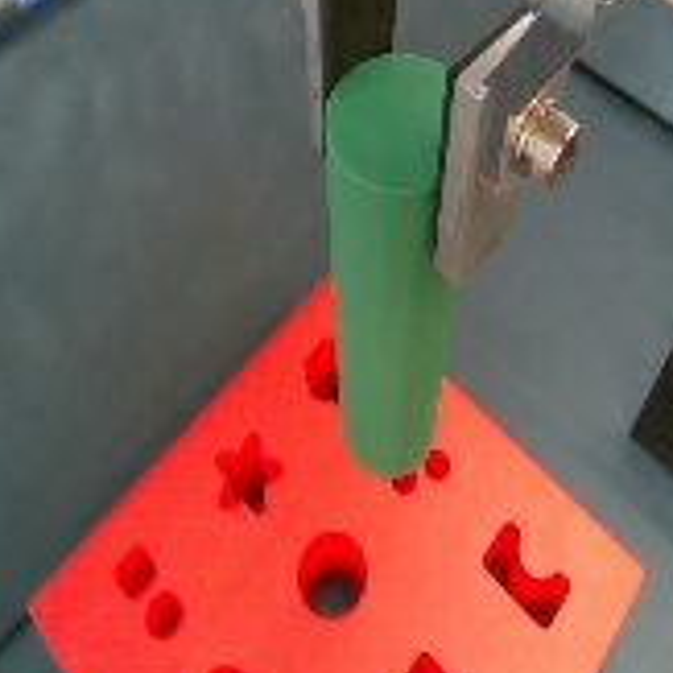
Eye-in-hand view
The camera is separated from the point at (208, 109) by 43.0 cm.
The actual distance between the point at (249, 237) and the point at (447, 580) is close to 21.8 cm.
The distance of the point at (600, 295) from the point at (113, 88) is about 35.7 cm.
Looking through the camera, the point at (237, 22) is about 43.7 cm away.
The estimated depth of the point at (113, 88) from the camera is 40.0 cm.
